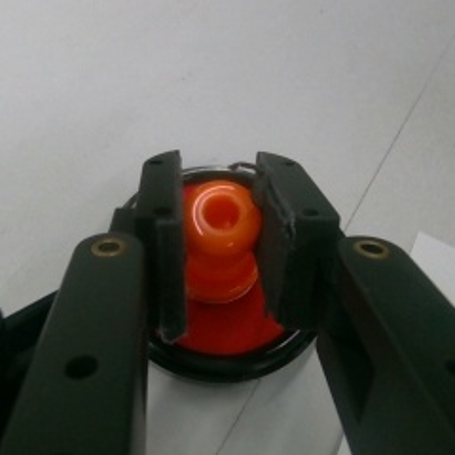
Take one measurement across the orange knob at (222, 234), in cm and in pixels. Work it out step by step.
Physical size ≈ 3.1 cm
Edge pixels: (222, 181), (222, 302)
Apparent size = 302 - 181 = 121 px
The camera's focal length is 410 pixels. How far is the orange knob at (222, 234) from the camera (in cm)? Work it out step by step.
Depth = focal length · physical size / apparent size = 410 · 3.1 / 121 = 10.5 cm
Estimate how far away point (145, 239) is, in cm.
7.9
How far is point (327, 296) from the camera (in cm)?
7.9
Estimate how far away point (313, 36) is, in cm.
19.2
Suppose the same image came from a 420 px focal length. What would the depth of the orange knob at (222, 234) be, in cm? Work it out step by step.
Depth = focal length · physical size / apparent size = 420 · 3.1 / 121 = 10.8 cm
